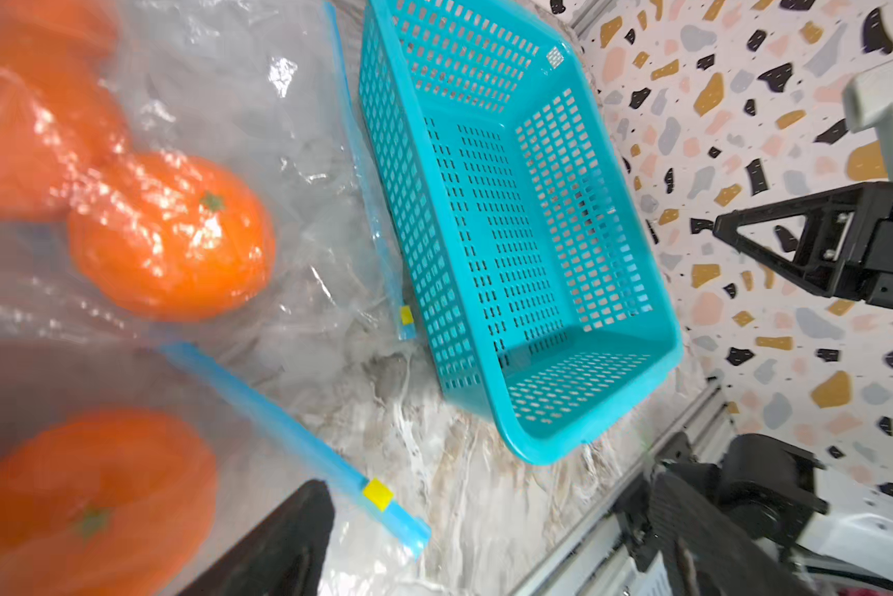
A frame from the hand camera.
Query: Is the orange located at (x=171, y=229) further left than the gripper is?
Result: Yes
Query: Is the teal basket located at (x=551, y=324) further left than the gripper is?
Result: No
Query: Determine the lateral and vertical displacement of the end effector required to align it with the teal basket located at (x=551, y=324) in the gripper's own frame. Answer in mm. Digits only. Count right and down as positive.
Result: [67, 115]
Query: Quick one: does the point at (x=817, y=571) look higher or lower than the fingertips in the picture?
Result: Lower
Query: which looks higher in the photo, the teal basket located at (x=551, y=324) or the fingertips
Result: The teal basket located at (x=551, y=324)
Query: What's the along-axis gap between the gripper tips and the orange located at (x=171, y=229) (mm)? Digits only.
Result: 77
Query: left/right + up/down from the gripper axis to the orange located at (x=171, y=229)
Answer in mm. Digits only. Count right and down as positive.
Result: [-131, -47]
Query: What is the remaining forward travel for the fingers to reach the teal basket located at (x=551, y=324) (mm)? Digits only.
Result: 276
